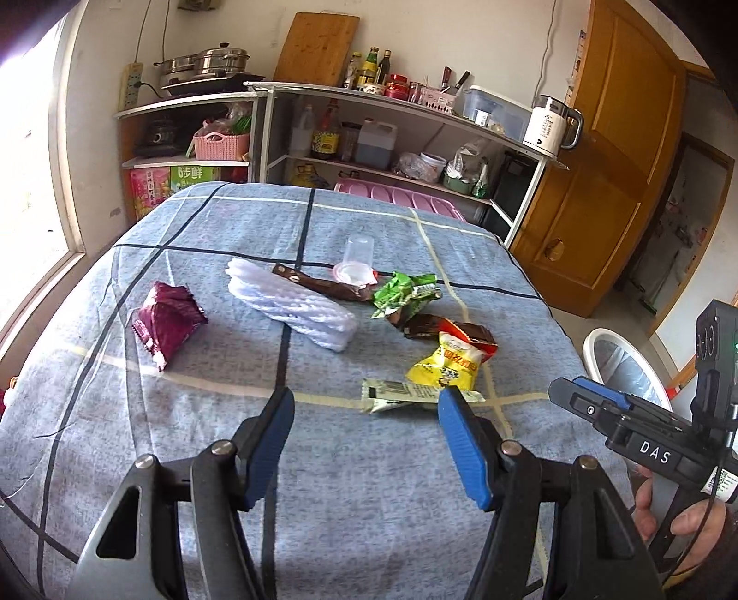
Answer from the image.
### Which has more distance from the camera: the bed at x=322, y=484 or the point at x=541, y=291?
the point at x=541, y=291

### Is the point at x=298, y=531 or the point at x=290, y=328 the nearer one?
the point at x=298, y=531

### What distance is the point at x=384, y=325 from the camera at?
24.6 centimetres

### Checking: how far is the point at x=473, y=205 from my camera right now?
131.7 centimetres

